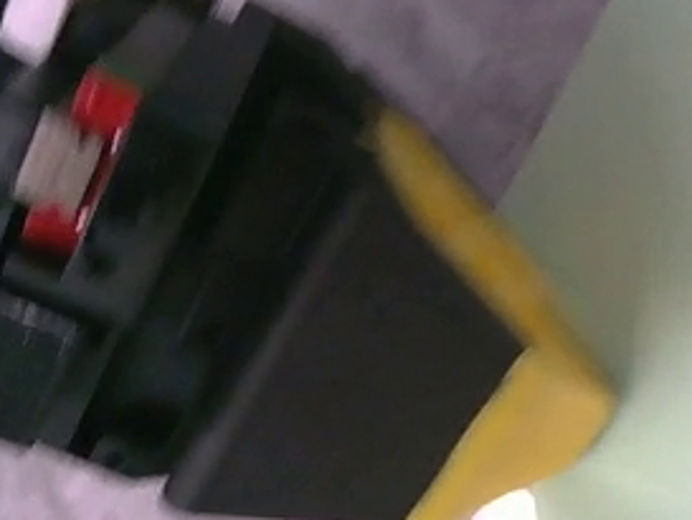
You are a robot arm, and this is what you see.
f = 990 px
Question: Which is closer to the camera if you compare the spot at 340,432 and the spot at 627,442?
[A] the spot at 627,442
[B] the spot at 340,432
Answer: B

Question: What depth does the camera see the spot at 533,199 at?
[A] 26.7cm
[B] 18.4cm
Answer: B

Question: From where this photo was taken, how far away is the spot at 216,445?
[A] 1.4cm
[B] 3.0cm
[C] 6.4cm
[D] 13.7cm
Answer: D

